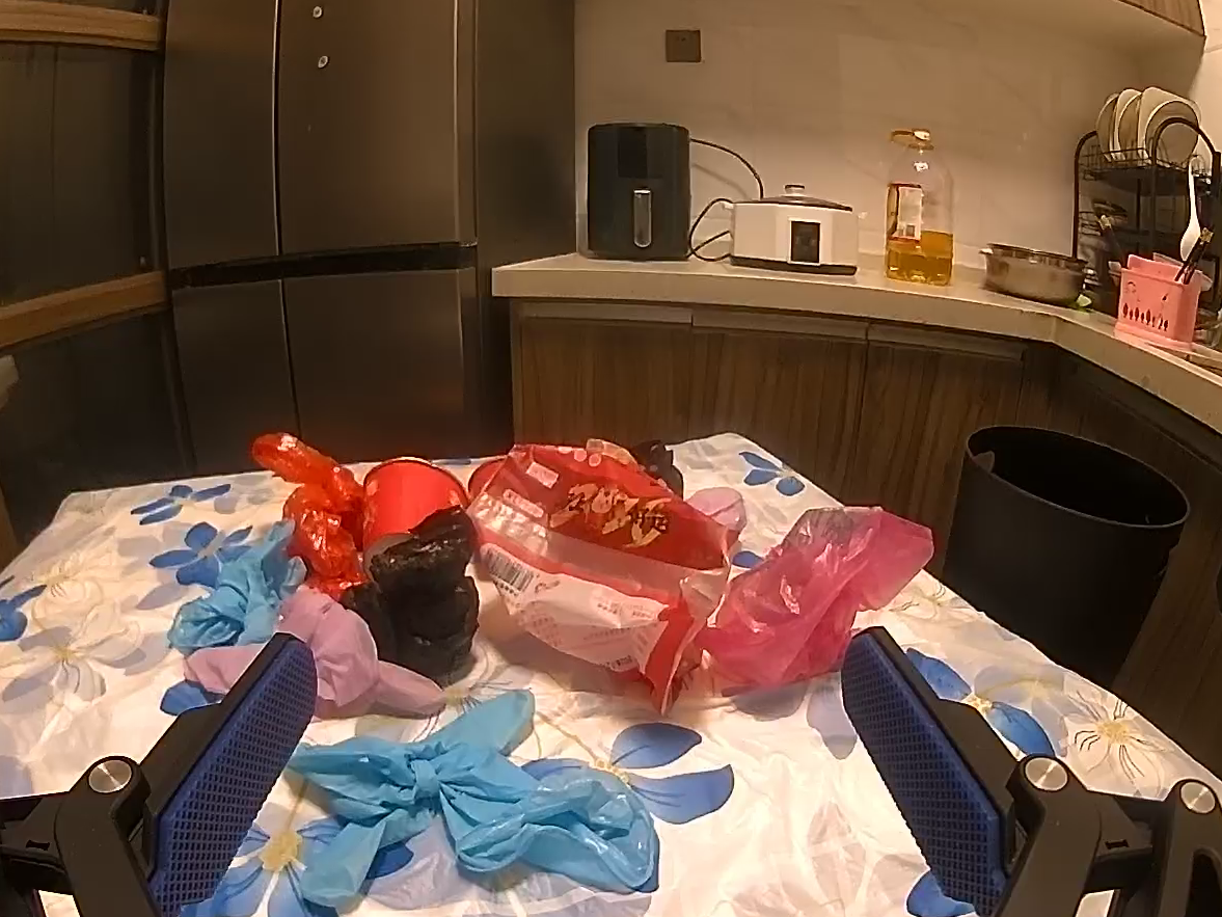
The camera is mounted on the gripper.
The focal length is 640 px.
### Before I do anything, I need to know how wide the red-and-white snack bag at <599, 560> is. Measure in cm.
10.7 centimeters.

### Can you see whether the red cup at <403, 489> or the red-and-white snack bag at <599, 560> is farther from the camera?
The red cup.

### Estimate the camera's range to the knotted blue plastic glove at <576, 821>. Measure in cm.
22.9 centimeters.

